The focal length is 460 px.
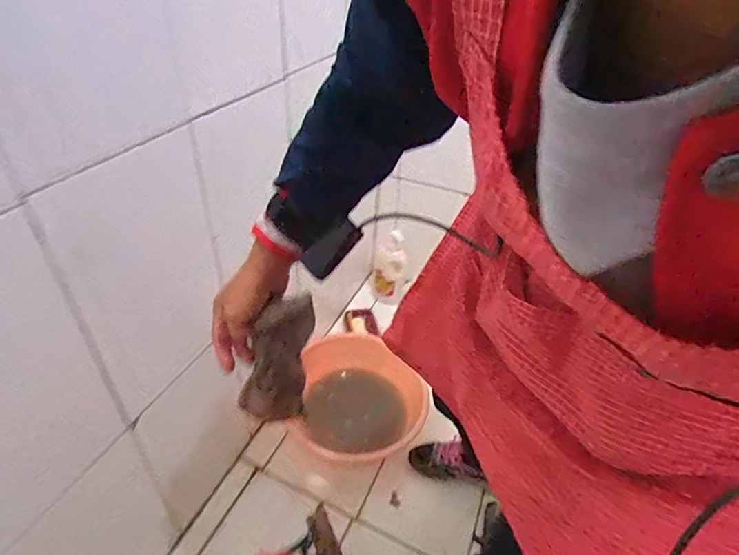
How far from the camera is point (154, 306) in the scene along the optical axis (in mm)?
716

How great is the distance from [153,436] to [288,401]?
0.366 meters

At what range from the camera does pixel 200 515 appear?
3.206ft

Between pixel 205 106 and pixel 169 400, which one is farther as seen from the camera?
pixel 169 400

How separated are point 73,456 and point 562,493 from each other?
0.632m

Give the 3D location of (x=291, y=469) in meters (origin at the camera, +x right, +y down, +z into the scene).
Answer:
(-0.184, 0.450, 1.087)

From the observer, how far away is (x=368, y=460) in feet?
3.592

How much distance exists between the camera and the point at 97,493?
0.707 m

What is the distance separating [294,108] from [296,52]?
96 millimetres

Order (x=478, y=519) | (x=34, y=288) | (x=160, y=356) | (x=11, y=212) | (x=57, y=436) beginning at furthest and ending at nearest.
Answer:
(x=478, y=519) → (x=160, y=356) → (x=57, y=436) → (x=34, y=288) → (x=11, y=212)

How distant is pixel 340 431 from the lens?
1.155 metres

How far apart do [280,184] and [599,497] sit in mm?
422

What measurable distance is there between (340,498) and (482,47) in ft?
3.402

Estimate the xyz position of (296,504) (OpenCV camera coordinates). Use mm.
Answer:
(-163, 509, 1035)

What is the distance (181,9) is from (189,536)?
950 mm

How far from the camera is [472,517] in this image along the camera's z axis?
101.8cm

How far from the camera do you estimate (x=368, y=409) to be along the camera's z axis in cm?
118.1

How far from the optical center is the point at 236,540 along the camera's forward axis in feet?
3.144

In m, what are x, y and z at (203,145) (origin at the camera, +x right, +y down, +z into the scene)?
(-0.250, -0.198, 0.697)

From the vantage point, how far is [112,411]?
685 mm

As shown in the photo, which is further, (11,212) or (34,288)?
(34,288)

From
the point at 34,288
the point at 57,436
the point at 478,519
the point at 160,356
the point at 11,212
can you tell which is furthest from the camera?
the point at 478,519
